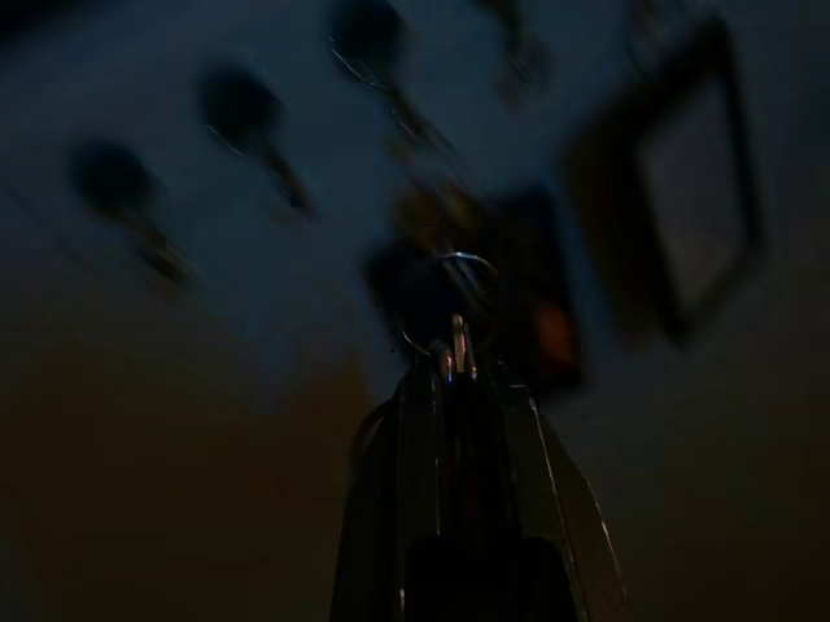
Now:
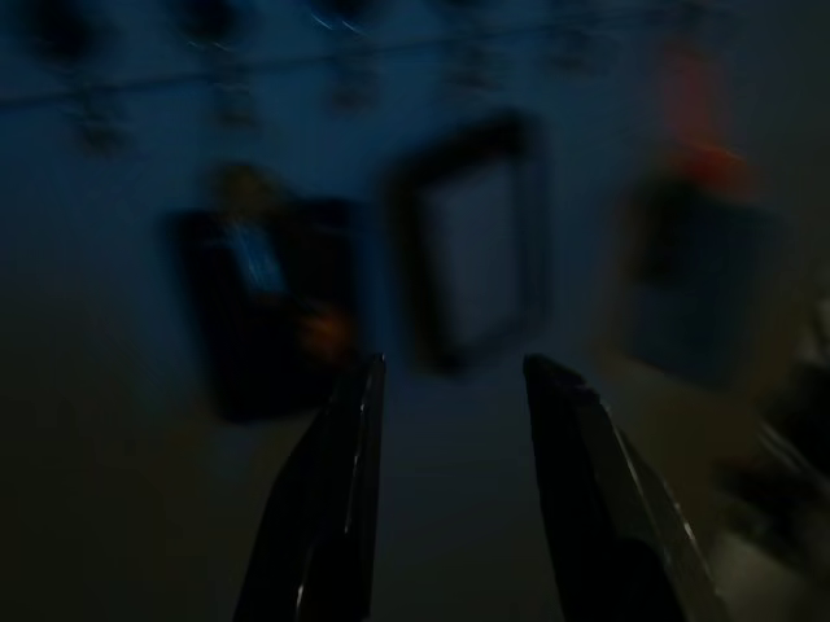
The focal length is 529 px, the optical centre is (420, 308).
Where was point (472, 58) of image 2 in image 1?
out of view
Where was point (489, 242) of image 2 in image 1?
[702, 186]
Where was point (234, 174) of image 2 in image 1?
[427, 197]
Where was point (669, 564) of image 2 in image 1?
on the gripper
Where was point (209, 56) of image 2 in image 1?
[382, 84]
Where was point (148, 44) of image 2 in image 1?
[325, 94]
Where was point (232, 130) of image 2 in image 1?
[417, 152]
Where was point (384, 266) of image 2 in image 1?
[590, 245]
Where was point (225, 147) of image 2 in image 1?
[413, 172]
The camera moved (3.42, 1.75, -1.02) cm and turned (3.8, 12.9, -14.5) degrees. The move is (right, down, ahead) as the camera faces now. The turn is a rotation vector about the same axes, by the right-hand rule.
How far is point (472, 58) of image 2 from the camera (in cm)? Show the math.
Same point in image 1: out of view, so can't triangulate
Depth by eye ≈ 18.5 cm
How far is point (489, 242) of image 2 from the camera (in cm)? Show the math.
Same point in image 1: (702, 186)
Lens distortion: small
With the camera's turn undone = (702, 186) rotated by (-3.8, -12.9, 14.5) degrees = (577, 284)
Shift in x = 577 - 489 = 88 px
Pixels from centre = 577 - 420 = 157 px
Depth = (focal length × move right - pixels from centre × move ahead) / shift = (529 × 3.42 - 157 × (-1.02)) / 88 = (1809.18 - (-160.14)) / 88 = 1969.32 / 88 = 22.4 cm
